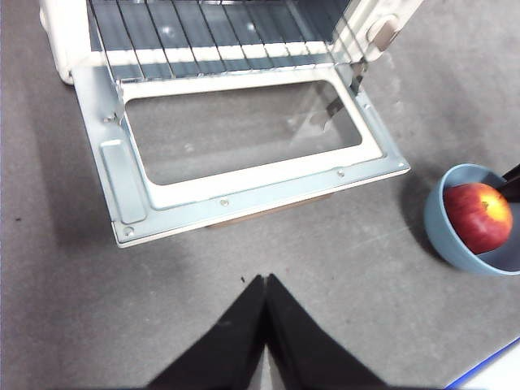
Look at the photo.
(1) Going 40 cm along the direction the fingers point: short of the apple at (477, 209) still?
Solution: No
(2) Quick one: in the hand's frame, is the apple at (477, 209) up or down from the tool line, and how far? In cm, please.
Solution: It's 7.2 cm down.
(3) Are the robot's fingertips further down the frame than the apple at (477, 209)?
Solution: Yes.
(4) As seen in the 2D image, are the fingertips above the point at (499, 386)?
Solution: Yes.
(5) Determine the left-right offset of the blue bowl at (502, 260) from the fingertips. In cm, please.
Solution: Maybe 24.5 cm right.
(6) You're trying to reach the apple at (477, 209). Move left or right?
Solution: Should be right.
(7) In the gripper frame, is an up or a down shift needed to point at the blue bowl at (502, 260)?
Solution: Go down.
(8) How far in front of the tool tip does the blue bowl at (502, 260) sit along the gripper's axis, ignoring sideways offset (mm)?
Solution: 233 mm.
